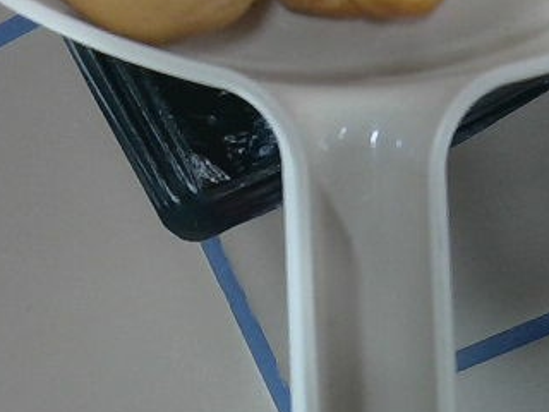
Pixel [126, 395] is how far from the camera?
40 centimeters
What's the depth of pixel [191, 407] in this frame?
39 centimeters
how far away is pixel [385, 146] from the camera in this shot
15 centimeters
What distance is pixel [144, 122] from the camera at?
27 centimeters
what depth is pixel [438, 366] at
14 centimeters
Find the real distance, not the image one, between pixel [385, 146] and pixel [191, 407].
27 centimeters
